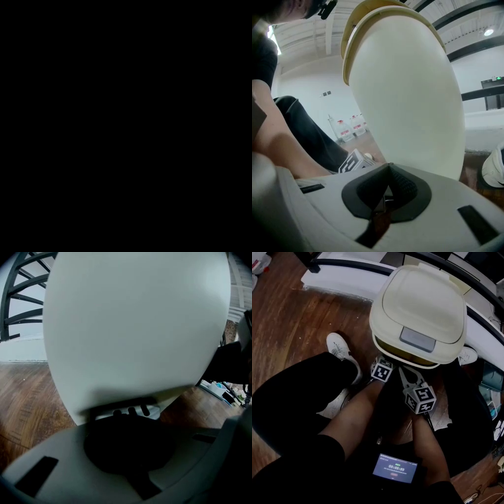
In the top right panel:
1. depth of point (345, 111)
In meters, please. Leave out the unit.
2.1
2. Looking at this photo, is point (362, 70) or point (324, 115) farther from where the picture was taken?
point (324, 115)
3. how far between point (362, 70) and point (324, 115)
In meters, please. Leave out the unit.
2.3
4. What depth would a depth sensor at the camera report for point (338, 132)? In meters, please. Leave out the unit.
1.9
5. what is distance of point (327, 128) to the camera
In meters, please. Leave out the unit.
1.9
